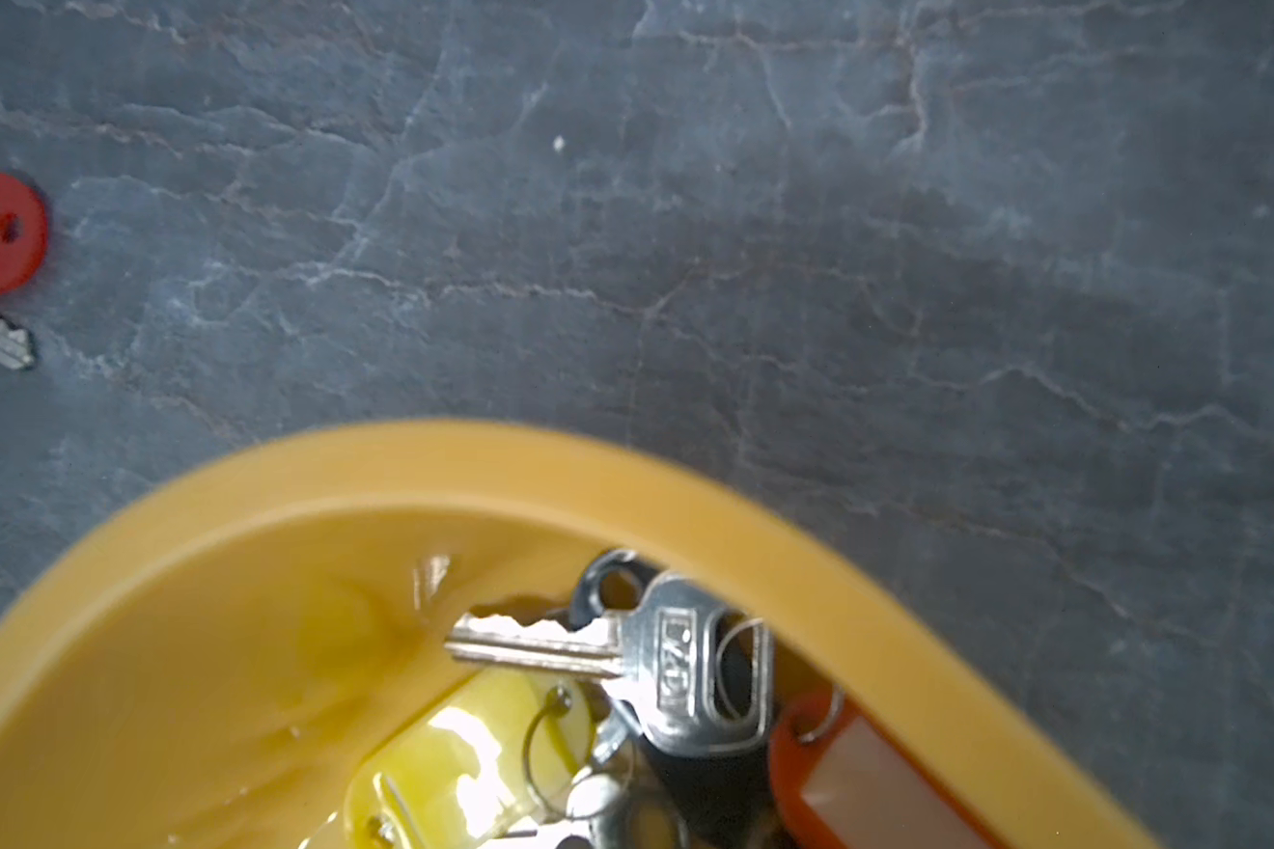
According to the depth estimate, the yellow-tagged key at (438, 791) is 10.6 centimeters from the camera.
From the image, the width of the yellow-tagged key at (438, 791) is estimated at 2.1 centimeters.
